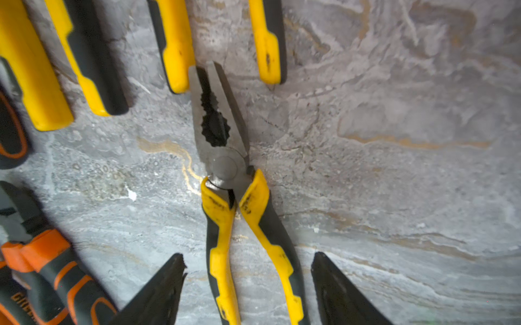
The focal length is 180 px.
the yellow pliers seen at <234, 186> less than 1.6cm from the end effector fingertips
Answer in JSON.
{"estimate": false}
